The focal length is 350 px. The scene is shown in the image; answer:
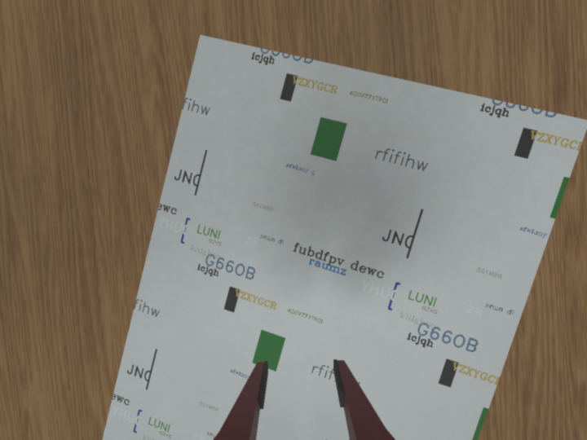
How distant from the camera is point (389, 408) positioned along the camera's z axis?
197 mm

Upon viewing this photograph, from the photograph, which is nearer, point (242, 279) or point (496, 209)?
point (496, 209)

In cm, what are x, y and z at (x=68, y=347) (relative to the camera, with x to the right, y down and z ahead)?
(-14.6, 8.3, 23.1)

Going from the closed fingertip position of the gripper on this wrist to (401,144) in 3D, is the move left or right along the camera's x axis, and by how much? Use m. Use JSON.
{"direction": "right", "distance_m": 0.054}

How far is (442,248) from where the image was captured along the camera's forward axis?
188 mm

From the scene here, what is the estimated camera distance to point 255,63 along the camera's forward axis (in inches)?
7.90

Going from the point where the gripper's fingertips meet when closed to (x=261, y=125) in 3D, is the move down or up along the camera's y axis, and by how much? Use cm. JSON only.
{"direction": "up", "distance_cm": 11.7}

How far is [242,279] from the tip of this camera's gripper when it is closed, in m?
0.070

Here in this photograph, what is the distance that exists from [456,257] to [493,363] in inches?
2.32

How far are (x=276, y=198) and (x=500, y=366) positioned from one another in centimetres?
14.9

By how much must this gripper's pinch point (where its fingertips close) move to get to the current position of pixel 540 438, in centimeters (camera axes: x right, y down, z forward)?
(12.5, 5.1, 3.1)

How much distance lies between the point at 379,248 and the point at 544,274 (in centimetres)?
8.3

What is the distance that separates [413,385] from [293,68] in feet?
0.614

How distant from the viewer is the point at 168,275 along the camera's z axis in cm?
21.6

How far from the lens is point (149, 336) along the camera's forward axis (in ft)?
0.723

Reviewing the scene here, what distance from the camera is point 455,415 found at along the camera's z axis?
19.1 centimetres

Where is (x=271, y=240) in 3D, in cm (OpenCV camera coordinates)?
(-1.2, 1.2, 20.4)

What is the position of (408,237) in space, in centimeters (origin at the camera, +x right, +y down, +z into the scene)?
(6.2, 0.9, 19.1)

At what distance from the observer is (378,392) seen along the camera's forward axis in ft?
0.648

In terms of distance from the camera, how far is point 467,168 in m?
0.184

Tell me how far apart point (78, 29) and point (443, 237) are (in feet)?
0.817

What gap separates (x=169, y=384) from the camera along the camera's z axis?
0.219 meters

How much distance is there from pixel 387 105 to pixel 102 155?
0.568 feet
